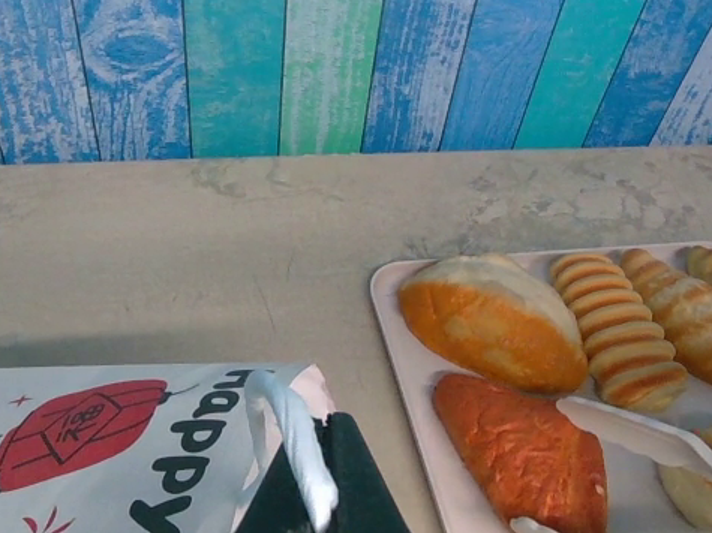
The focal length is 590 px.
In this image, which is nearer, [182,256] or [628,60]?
[182,256]

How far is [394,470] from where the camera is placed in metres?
0.397

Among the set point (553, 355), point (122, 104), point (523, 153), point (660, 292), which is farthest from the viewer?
point (523, 153)

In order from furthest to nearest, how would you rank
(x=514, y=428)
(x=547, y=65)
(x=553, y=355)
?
1. (x=547, y=65)
2. (x=553, y=355)
3. (x=514, y=428)

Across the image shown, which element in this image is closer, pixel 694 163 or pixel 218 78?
pixel 218 78

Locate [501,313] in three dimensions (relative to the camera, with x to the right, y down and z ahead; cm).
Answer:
(10.4, 3.4, 43.0)

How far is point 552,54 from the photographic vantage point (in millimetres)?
637

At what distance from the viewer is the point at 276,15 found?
539mm

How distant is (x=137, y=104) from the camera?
0.566 m

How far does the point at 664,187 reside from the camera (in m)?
0.680

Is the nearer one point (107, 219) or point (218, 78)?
point (107, 219)

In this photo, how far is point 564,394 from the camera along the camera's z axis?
0.449 meters

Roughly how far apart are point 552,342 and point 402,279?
137 mm

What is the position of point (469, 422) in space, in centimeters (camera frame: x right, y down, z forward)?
(7.4, 10.2, 39.3)

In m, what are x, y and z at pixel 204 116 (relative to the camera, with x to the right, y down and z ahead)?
(-0.157, -0.156, 0.592)

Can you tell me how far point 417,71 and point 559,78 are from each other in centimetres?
16.9

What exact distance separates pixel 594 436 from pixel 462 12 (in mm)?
412

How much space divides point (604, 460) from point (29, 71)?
582mm

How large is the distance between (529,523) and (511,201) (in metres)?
0.354

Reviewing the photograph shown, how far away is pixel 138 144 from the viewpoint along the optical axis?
0.597m

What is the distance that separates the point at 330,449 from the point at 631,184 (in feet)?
2.235

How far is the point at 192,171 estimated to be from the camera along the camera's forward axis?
23.22 inches

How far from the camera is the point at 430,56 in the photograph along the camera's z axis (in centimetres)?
60.6
